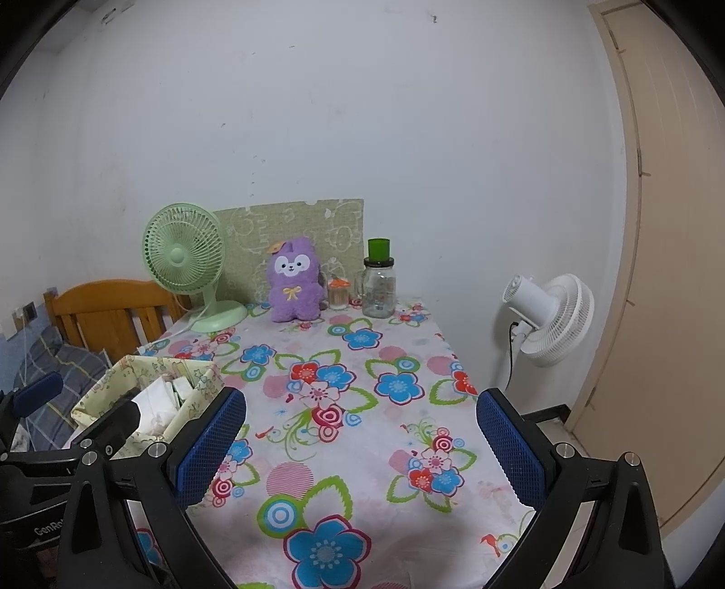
How far would I have to move to get from the spot at pixel (x=172, y=414) to the spot at pixel (x=210, y=325) in a straight line (centimetres)? Answer in a sentence.
In the real scene, the spot at pixel (x=172, y=414) and the spot at pixel (x=210, y=325) are separated by 41.5 centimetres, point to point.
How far away does the spot at pixel (x=210, y=325) sit from the point where this was shot (centimetres)? Answer in a sentence.
From where the picture was taken, the spot at pixel (x=210, y=325) is about 63.7 centimetres away.
Camera-to-spot at pixel (x=208, y=471) range (centimetres)? Answer in a sentence.
From the lens, the spot at pixel (x=208, y=471) is about 7.1 centimetres away.
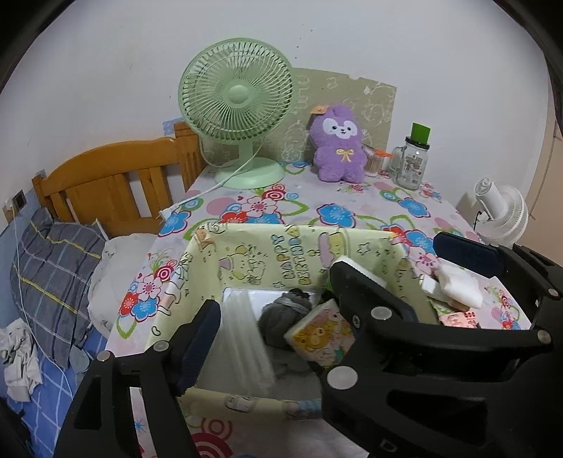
How far would I have to move to get from the spot at pixel (x=360, y=157) to the spot at pixel (x=250, y=98) in a straight line (centimetres)? Answer in a sentence.
In the real scene, the spot at pixel (x=360, y=157) and the spot at pixel (x=250, y=98) are separated by 30.9 centimetres, point to point.
How far away does the spot at pixel (x=250, y=98) sit from the point where this was shot (centimetres)? Answer in a sentence.
From where the picture was taken, the spot at pixel (x=250, y=98) is about 30.7 centimetres away.
Camera-to-spot at pixel (x=201, y=288) range (centimetres)? Answer in a sentence.
From the lens, the spot at pixel (x=201, y=288) is about 18.5 centimetres away.
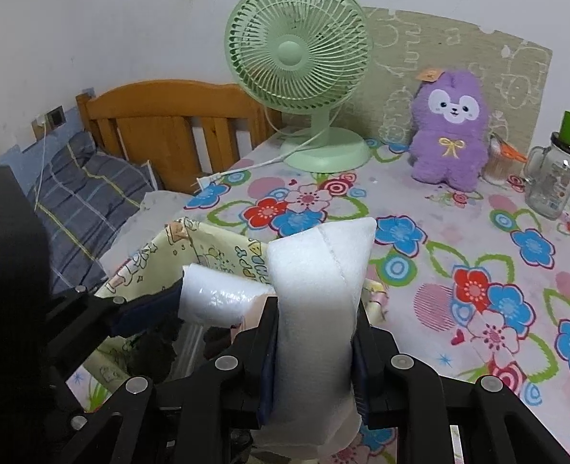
How far would I have to move to get from the spot at pixel (x=259, y=137) to the spot at pixel (x=262, y=63) in a straight line (centimetres)? Answer in a sentence.
In the real scene, the spot at pixel (x=259, y=137) and the spot at pixel (x=262, y=63) are separated by 31.2 centimetres, point to point.
How far away does the spot at pixel (x=225, y=181) sit from the point where this was shot (centimetres)? Answer in a sentence.
From where the picture was taken, the spot at pixel (x=225, y=181) is about 50.7 centimetres away.
Camera-to-spot at pixel (x=181, y=37) range (centimetres)? Answer in a sentence.
From the lens, the spot at pixel (x=181, y=37) is about 63.2 centimetres away.
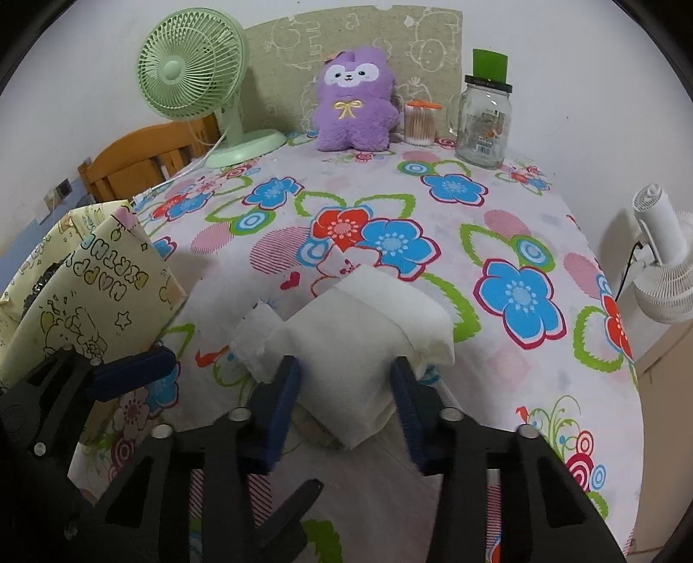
How far would I have to move to get from the spot at pixel (x=396, y=439) to the spot at pixel (x=493, y=335) in a straight line (centimetres)? Answer in a sentence.
In the real scene, the spot at pixel (x=396, y=439) and the spot at pixel (x=493, y=335) are separated by 9.1 centimetres, point to point.
How far away does the spot at pixel (x=404, y=387) sit from the point where this was shot (centimetres)? Answer in a sentence.
From where the picture was taken, the spot at pixel (x=404, y=387) is about 9.5 centimetres away.
Camera-to-spot at pixel (x=393, y=490) range (centimetres)? Answer in a sentence.
From the lens, the spot at pixel (x=393, y=490) is about 10.1 centimetres away.
